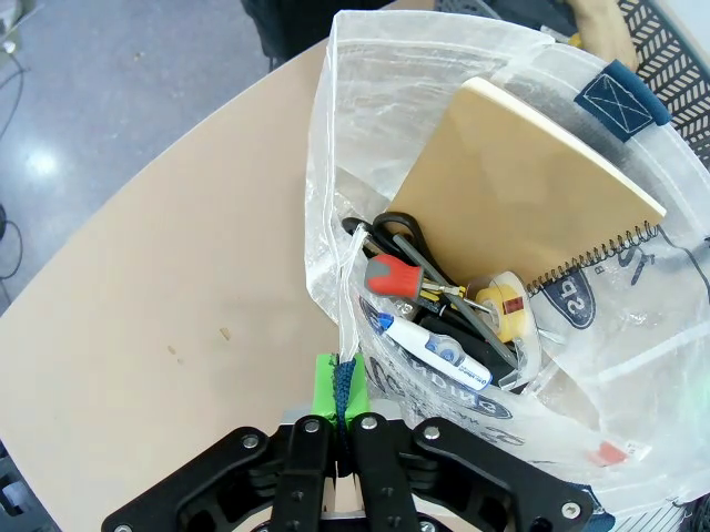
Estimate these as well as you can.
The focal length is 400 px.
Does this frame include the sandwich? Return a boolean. False
Distance between the surface at x=245, y=85 and the surface at x=74, y=293 please
(in centimetres) ~123.7 cm.
